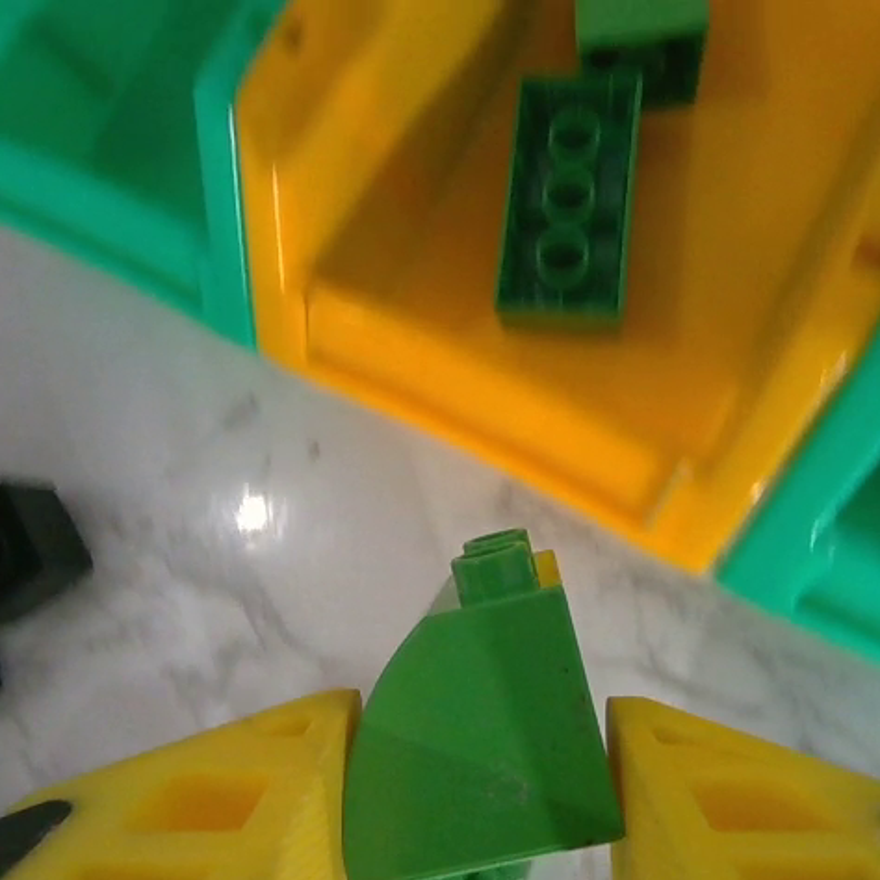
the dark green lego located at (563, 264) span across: 30 millimetres
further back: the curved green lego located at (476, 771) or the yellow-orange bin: The yellow-orange bin
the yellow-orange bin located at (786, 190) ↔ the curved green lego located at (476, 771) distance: 176 millimetres
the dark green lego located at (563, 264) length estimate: 64 millimetres
